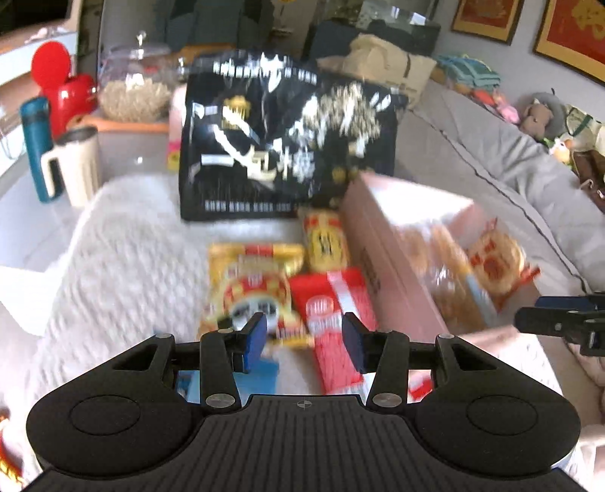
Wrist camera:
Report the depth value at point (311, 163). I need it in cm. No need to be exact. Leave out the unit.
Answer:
28
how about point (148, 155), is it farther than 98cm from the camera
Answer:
No.
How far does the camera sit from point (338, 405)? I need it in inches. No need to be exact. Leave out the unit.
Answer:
2
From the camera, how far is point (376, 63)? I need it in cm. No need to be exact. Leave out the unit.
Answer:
130
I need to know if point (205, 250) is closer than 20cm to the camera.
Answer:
No.
